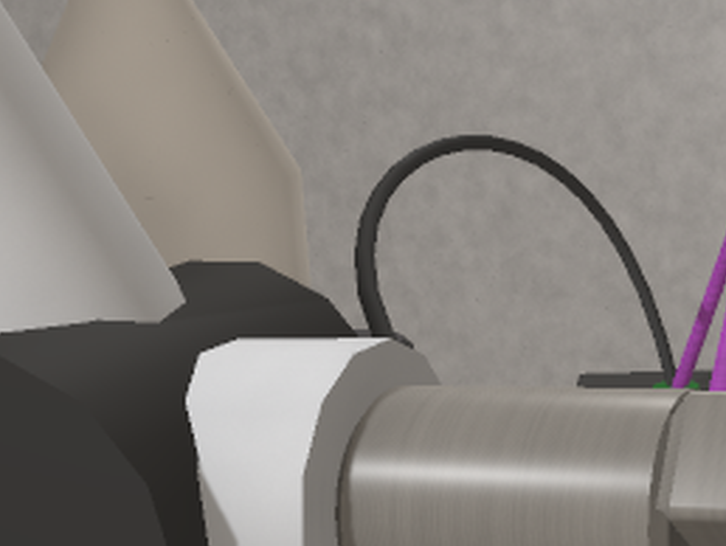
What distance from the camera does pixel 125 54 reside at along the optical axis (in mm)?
472

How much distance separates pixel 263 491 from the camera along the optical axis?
1.125 ft

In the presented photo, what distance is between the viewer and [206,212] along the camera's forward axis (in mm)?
464

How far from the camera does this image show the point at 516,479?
32.6cm

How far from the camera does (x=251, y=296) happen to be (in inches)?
16.26

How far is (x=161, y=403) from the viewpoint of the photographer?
35.6 cm
